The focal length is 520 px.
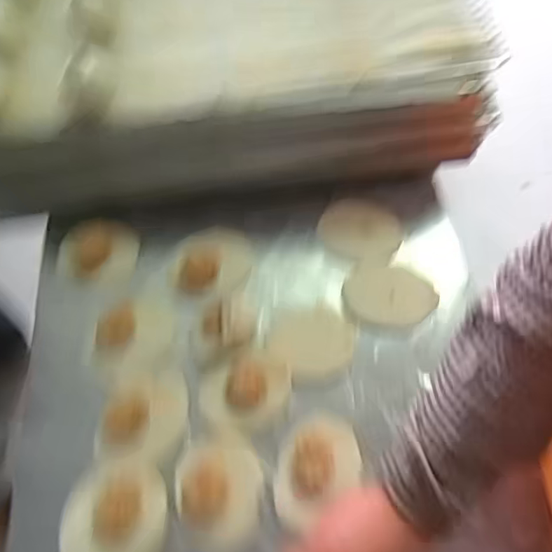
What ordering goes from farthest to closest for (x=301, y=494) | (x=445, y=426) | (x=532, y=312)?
(x=301, y=494)
(x=445, y=426)
(x=532, y=312)

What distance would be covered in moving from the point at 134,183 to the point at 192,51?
6.46 inches

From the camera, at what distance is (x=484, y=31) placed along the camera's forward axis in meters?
0.537

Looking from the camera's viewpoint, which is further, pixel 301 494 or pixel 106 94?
pixel 106 94

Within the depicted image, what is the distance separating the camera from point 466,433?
1.141ft

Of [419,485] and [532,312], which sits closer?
[532,312]

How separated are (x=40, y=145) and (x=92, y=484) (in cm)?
34.5

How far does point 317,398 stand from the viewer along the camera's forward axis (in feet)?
1.721

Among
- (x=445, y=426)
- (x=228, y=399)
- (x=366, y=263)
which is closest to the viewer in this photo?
(x=445, y=426)

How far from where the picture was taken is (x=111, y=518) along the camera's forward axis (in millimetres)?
492

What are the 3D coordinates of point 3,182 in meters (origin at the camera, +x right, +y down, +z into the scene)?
(-0.304, -0.106, 0.608)

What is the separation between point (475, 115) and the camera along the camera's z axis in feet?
1.825

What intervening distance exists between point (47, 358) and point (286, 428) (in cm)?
29.2

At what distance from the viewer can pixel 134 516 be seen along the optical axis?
0.496 metres

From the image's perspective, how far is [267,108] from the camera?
1.772ft

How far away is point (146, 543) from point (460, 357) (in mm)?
327

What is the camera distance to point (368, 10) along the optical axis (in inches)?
21.49

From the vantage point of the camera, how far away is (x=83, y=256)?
2.039 ft

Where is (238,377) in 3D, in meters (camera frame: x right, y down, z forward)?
(-0.036, 0.101, 0.536)

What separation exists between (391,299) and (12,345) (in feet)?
3.839

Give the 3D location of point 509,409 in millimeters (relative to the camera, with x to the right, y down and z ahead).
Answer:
(154, 87, 337)

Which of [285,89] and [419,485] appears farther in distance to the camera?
[285,89]

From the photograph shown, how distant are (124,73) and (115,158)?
9.3cm
